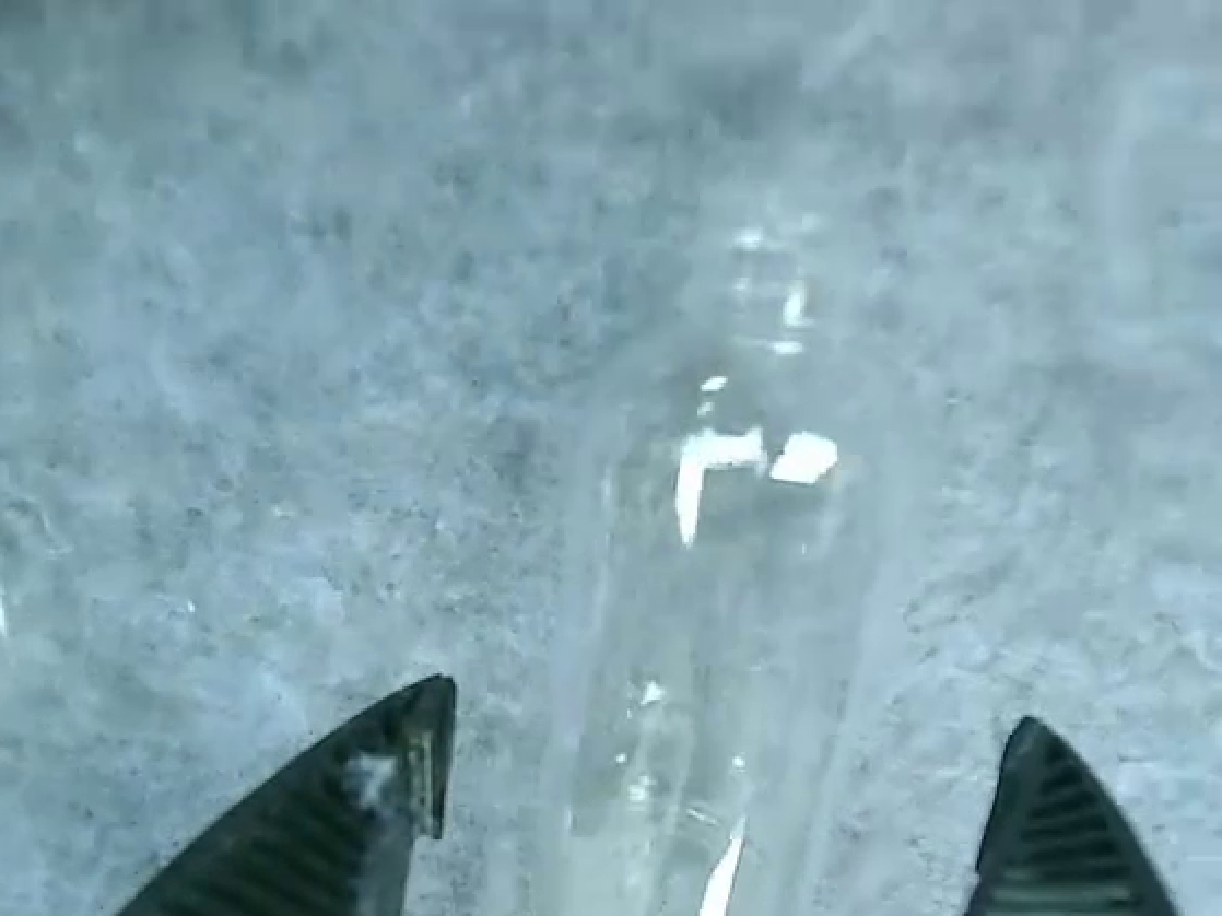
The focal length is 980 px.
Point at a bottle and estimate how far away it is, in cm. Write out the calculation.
Location: (724, 562)
Endpoints: (574, 598), (859, 628)
Apparent span = √((859 − 574)² + (628 − 598)²) = 287 px
Physical span ≈ 4.4 cm
Depth = focal length × physical span / apparent span = 980 × 4.4 / 287 = 15.0 cm
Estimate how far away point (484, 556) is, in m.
0.15
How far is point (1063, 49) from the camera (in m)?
0.11
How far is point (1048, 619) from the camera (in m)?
0.15
